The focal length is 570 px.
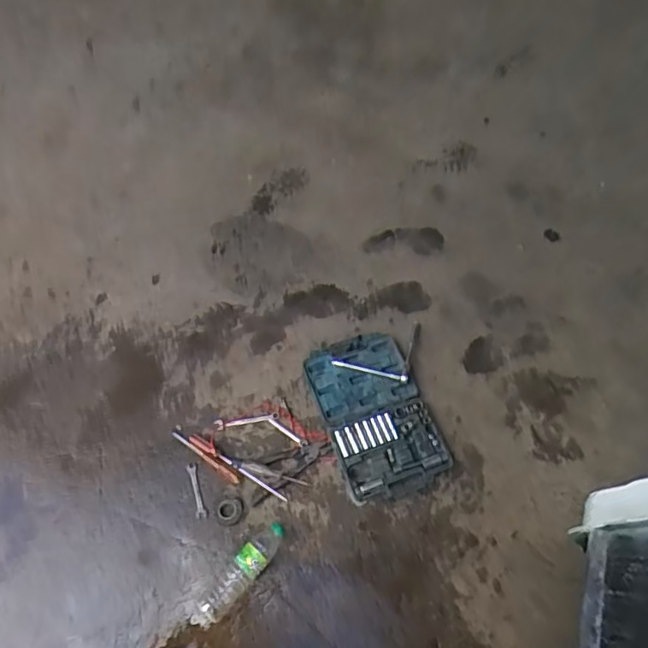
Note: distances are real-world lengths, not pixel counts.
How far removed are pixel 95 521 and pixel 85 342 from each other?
16.61 inches

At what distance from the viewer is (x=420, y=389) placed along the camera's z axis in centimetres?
134.8

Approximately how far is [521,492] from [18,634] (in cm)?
106.7

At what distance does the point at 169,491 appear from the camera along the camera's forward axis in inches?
49.20

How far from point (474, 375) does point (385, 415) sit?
0.247 metres

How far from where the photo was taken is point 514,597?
1166 mm

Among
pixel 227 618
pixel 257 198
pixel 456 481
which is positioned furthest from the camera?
pixel 257 198

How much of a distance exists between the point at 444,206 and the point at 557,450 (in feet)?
2.517

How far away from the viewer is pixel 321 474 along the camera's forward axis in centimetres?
126.4

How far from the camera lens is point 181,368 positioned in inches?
52.90

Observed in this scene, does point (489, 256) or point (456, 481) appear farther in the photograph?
point (489, 256)

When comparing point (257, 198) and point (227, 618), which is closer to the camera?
point (227, 618)

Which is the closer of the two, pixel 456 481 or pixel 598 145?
pixel 456 481

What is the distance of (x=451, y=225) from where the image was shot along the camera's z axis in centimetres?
156.3

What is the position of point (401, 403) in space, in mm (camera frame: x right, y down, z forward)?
(180, 186, 1318)

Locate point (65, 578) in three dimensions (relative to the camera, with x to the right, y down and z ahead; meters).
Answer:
(-0.528, 0.519, 1.155)

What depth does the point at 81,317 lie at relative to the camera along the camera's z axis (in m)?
1.381

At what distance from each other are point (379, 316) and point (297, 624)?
71.5 centimetres

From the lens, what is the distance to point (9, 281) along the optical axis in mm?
1394

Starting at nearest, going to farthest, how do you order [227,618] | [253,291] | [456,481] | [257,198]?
[227,618] → [456,481] → [253,291] → [257,198]

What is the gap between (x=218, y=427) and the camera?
1288 mm

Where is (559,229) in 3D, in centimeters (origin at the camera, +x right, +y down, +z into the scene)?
(64.6, -25.9, 155.4)

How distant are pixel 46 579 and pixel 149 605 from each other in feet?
0.718
